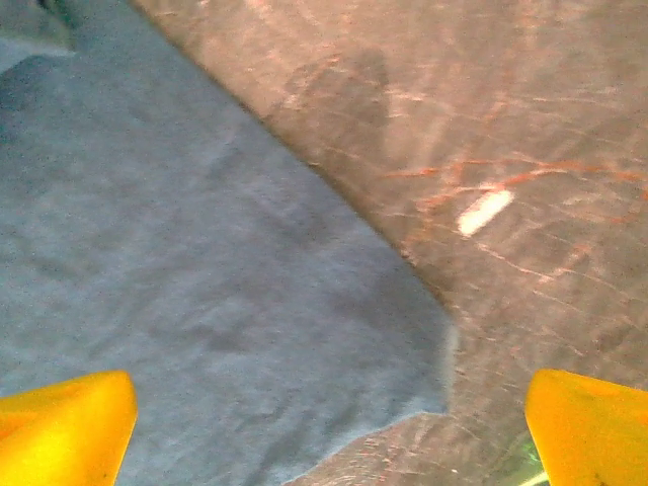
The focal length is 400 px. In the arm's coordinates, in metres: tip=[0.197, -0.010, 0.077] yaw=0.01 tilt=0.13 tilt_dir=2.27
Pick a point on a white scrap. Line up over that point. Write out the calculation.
White scrap: pixel (493, 201)
Going straight down, the gripper lands at: (343, 270)
Gap right in the image ≈ 0.054 m
Gap up in the image ≈ 0.028 m
Image right, in the arm's axes = (cos(yaw), sin(yaw)) = (cos(0.01), sin(0.01)) = (1.000, 0.010)
Image up, in the arm's axes = (-sin(yaw), cos(yaw)) = (-0.010, 1.000)
Move = gap right · image right + gap up · image up = 0.054 · (1.000, 0.010) + 0.028 · (-0.010, 1.000) = (0.054, 0.029) m
Goal = tip + move = (0.197, -0.010) + (0.054, 0.029) = (0.251, 0.019) m
Length of the move = √(0.054² + 0.029²) = 0.061 m
Lined up to begin with (within 0.02 m)? 0.061 ≥ 0.02, so no
